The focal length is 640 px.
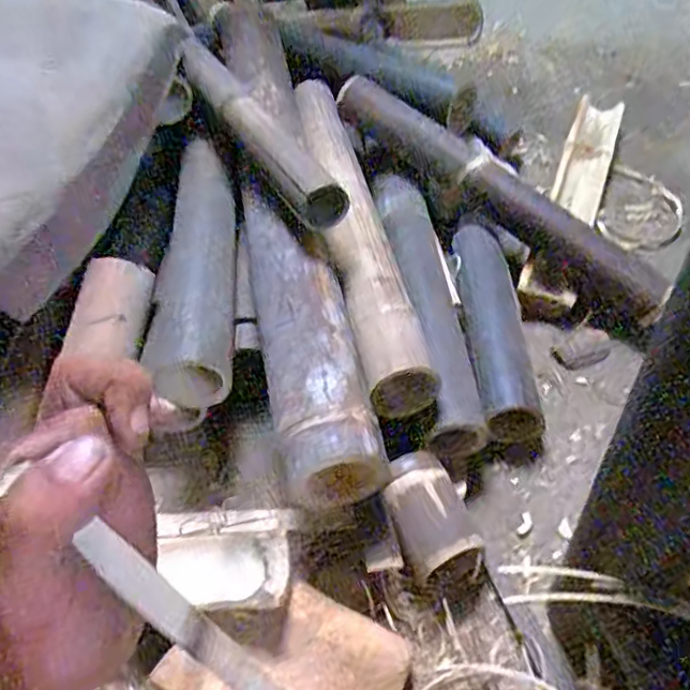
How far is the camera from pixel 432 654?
1.724 ft

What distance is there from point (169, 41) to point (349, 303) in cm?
37.4

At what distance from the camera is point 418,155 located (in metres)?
0.805

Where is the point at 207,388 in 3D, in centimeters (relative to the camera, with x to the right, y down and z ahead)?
(-12.8, 4.0, 60.4)

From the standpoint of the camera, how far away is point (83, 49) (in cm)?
70.8

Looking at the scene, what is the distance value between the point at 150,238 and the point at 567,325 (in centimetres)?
50.7

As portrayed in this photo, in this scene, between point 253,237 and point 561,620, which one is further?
point 253,237

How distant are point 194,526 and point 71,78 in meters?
0.538

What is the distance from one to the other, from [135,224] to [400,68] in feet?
1.598

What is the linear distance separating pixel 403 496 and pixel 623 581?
0.214 meters

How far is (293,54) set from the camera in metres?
0.915

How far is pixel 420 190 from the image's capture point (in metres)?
0.806

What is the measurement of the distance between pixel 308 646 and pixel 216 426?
9.38 inches

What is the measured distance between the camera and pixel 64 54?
716 millimetres

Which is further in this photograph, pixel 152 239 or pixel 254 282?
pixel 152 239

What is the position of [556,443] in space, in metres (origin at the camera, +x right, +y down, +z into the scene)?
(0.213, 0.099, 0.644)

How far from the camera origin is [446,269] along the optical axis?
0.762 meters

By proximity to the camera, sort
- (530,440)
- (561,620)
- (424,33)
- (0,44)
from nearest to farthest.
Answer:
(561,620)
(530,440)
(0,44)
(424,33)

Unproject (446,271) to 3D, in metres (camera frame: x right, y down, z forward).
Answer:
(0.121, -0.088, 0.764)

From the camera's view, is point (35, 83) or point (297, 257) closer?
point (297, 257)

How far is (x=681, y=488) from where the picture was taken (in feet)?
1.194

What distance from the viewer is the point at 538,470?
62.2cm

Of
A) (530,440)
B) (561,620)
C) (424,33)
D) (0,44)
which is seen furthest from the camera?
(424,33)
